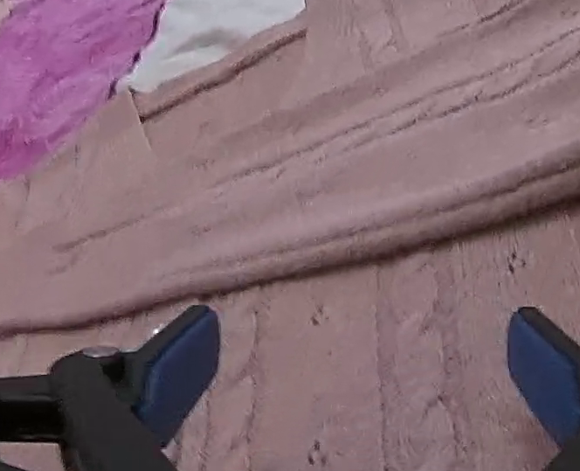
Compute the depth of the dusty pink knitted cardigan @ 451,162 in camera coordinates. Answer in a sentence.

From the lens, the dusty pink knitted cardigan @ 451,162 is about 240 mm away.

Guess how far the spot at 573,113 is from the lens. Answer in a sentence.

Seen from the camera, the spot at 573,113 lies at a depth of 229 mm.

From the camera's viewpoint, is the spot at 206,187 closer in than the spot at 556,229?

nope

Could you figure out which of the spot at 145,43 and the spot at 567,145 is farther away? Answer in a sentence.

Of the spot at 145,43 and the spot at 567,145, the camera is farther from the spot at 145,43.

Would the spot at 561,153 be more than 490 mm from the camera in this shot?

nope

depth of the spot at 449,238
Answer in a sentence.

Looking through the camera, the spot at 449,238 is about 222 mm away.

